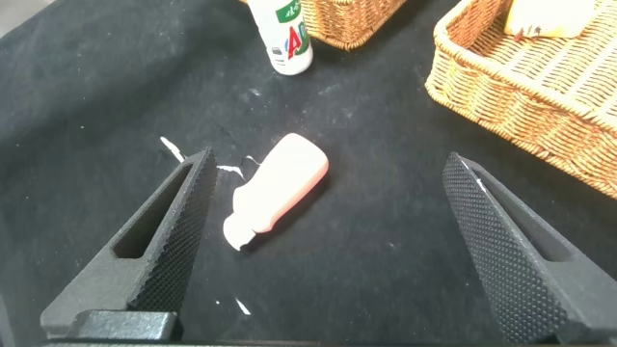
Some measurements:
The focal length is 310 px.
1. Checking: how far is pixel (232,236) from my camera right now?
11.0 inches
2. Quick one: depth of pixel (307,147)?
11.6 inches
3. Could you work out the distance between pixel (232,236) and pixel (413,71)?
9.9 inches
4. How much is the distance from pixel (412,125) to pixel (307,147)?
4.2 inches
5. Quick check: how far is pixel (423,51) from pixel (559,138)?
6.5 inches
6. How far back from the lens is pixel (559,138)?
9.5 inches
